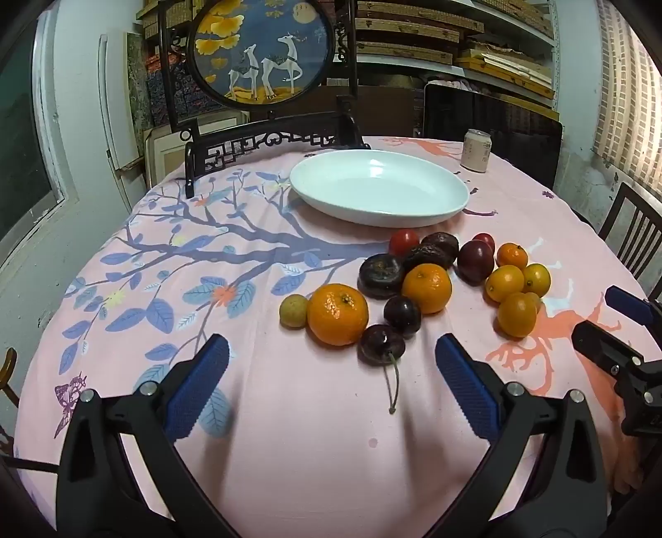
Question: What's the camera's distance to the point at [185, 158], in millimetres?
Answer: Approx. 391 mm

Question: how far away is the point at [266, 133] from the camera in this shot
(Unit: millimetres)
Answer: Approx. 472 mm

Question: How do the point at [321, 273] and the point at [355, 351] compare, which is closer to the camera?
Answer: The point at [355, 351]

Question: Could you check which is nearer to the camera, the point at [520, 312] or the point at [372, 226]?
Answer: The point at [520, 312]

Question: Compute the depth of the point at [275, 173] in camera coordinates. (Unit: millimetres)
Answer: Approx. 440 mm

